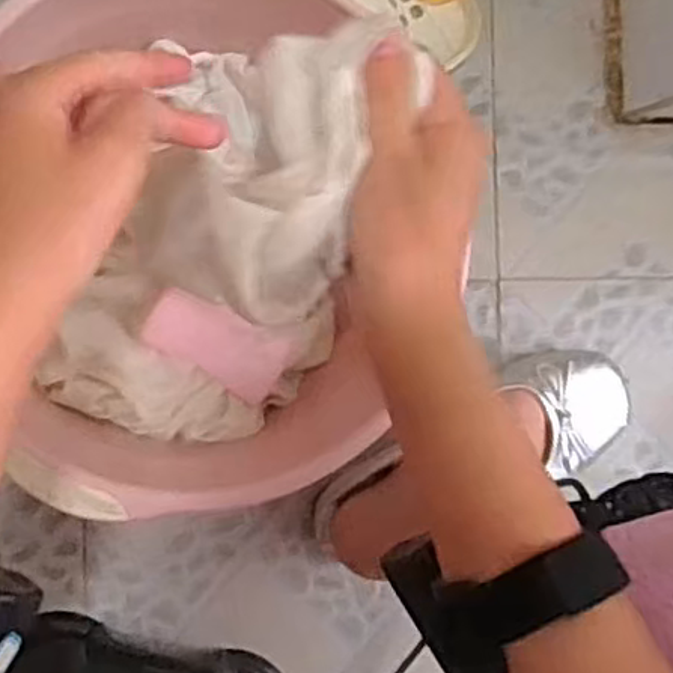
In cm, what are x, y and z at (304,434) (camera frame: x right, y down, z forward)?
(-2.2, 5.9, 54.6)

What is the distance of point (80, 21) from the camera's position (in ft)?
1.750

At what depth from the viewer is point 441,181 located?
1.167 ft

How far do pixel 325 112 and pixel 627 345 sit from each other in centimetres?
40.7

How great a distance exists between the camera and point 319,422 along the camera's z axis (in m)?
0.553

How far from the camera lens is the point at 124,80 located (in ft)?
1.054

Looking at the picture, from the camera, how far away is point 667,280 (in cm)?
69.8

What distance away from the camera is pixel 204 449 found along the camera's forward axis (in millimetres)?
547

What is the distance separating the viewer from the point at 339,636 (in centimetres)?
63.2

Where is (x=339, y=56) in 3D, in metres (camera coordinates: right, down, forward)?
(0.000, -0.112, 0.353)

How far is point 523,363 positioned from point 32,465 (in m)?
0.368

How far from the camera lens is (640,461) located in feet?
2.235

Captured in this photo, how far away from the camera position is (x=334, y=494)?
1.958ft

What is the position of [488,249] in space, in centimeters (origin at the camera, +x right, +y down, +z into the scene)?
(10.5, -6.4, 65.7)
